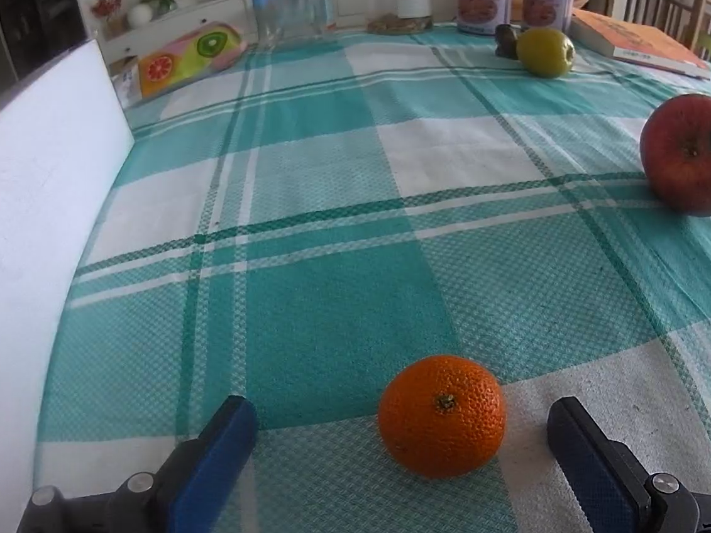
To touch the book, would the camera have to travel farther than the red apple is from it?
A: no
B: yes
-> B
If the camera turned toward the red apple and badly overshot, from which edge of the view would the red apple leave, right or left?
A: left
B: right
-> A
Reading the photo right to left like a line of Arabic text, do you come to the book after or before the photo's centre?
A: after
B: before
-> B
If the camera pans steadily, which direction, left or right, keeps the book in view the longest?
A: right
B: left
-> A
If the left and right halves of the photo were swapped, would the red apple end up in the left half?
A: yes
B: no
-> A
If a photographer sorted just the orange at (440, 417) and the red apple into near and far layers, would the red apple go in the foreground or the background?
A: the foreground
B: the background
-> B
